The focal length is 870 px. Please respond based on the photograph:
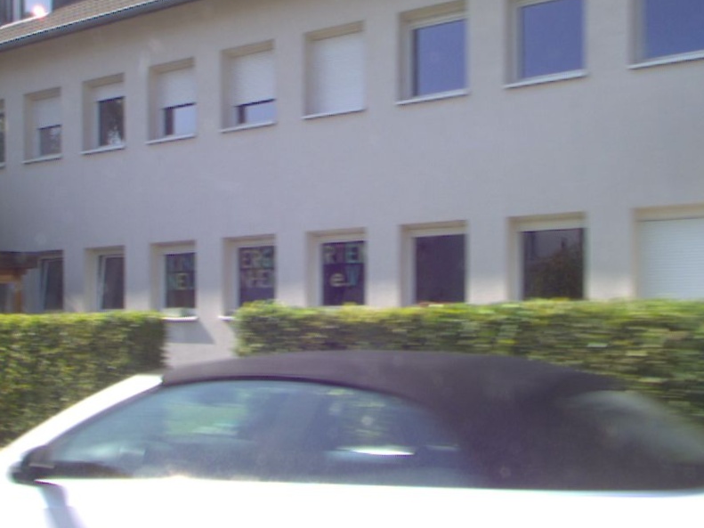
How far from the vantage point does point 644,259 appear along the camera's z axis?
11.5 metres

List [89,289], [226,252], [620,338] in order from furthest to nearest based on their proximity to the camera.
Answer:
[89,289] > [226,252] > [620,338]

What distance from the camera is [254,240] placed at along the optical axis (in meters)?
14.6

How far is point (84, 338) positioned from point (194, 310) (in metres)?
6.86

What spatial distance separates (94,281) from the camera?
1639 cm

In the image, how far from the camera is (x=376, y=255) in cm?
1316

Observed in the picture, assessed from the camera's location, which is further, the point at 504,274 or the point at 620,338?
the point at 504,274

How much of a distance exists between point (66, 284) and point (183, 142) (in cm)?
369

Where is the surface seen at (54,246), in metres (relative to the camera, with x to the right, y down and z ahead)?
(-5.75, -0.32, 16.67)

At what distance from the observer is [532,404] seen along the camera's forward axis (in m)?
2.50

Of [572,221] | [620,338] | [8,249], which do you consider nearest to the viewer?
[620,338]

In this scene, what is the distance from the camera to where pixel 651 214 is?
1149 centimetres

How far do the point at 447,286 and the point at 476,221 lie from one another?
105 feet

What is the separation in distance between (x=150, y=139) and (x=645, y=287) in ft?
28.9

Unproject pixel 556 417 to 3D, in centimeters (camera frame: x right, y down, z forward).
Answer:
(58, 42, 249)

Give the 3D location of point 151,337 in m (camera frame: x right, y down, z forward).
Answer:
(-2.12, 0.74, 9.05)

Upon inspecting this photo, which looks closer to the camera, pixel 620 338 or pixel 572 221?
pixel 620 338

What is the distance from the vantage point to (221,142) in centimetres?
1479

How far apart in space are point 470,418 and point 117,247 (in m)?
14.1

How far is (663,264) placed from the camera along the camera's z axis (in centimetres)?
1142

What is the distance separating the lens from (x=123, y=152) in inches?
625

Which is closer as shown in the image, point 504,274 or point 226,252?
point 504,274

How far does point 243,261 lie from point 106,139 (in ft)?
13.8
